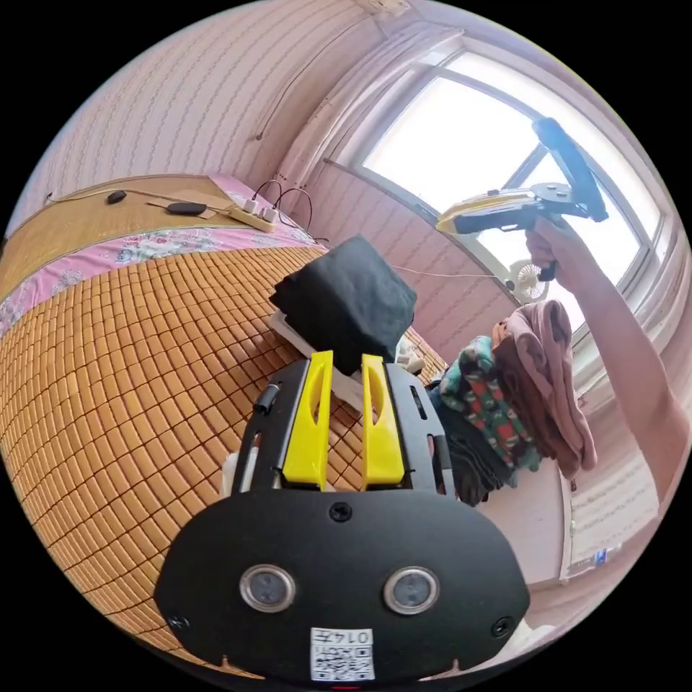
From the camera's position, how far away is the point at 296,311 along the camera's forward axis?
1.030 feet

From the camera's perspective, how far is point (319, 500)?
0.157 ft
